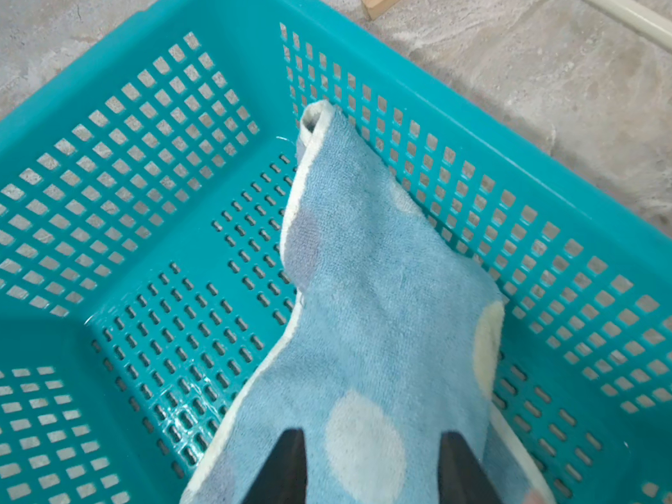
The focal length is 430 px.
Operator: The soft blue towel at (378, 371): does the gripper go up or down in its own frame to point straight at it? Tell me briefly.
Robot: The gripper should go down.
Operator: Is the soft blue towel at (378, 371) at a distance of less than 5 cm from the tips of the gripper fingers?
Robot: No.
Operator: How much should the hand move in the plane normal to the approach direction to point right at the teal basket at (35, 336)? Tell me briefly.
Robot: It's 20.5 cm left and 8.8 cm down.
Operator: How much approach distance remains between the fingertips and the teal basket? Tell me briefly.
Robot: 13.0 cm or so.
